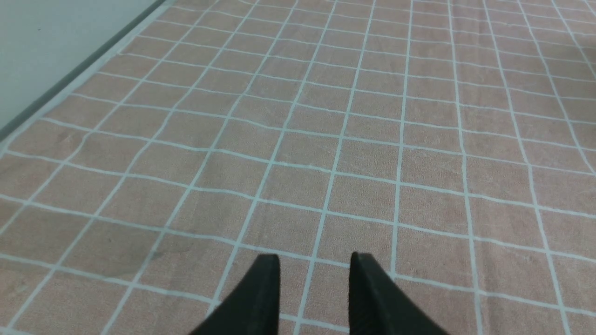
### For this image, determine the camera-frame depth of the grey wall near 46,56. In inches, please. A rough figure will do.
14

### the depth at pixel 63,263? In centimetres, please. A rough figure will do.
23

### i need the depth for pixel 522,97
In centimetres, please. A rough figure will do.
39

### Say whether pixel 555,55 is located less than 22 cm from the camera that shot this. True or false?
False

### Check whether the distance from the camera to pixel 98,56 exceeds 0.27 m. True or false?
True

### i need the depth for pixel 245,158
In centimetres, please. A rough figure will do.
30

